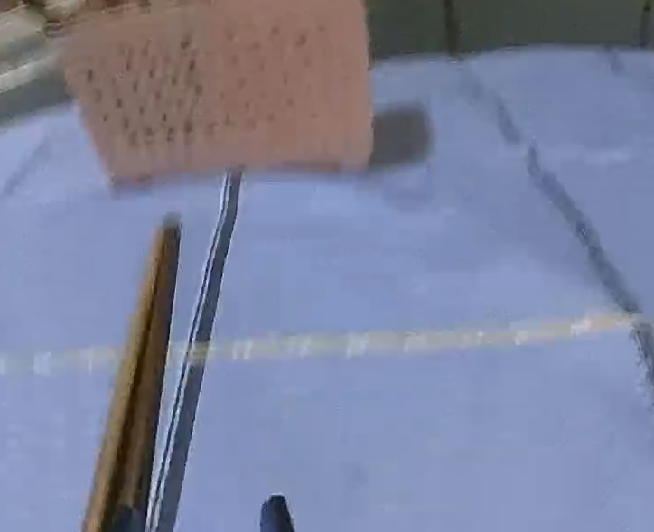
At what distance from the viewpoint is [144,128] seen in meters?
0.28

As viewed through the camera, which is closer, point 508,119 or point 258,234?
point 258,234

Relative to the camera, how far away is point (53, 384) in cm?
18.8

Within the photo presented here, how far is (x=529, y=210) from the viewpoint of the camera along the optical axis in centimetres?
25.3

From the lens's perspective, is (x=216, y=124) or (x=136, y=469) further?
(x=216, y=124)

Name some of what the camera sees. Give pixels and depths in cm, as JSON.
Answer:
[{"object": "holder", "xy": [223, 75], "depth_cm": 26.0}, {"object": "chopsticks", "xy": [146, 355], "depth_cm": 19.3}]

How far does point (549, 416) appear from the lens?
163mm

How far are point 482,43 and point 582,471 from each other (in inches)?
33.65

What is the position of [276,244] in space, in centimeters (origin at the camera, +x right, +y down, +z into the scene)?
(-2.2, -1.0, 24.6)

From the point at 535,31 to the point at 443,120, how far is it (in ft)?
1.76

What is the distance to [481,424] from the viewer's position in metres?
0.16

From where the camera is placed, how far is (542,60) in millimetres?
454

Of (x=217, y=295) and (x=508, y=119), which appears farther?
(x=508, y=119)

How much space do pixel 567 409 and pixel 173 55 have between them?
22.7 centimetres

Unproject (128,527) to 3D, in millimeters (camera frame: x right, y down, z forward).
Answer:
(-38, 50, 94)

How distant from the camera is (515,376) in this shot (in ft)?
0.58

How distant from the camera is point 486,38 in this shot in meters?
0.84

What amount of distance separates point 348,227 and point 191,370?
10.0 centimetres
